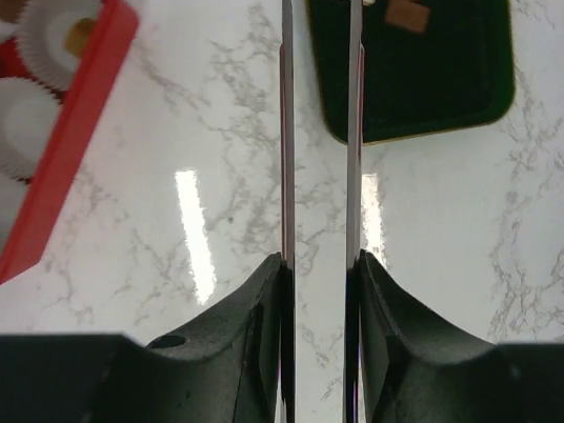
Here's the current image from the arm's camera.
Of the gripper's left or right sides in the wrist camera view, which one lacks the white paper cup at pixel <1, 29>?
Right

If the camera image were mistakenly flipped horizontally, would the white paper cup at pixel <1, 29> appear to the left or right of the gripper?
Right

